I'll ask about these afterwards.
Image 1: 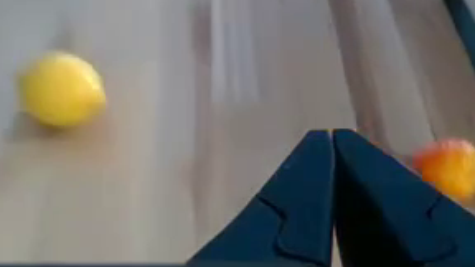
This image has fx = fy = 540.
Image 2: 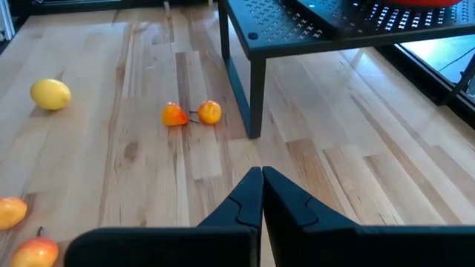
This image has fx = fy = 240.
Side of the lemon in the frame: left.
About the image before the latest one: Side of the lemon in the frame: left.
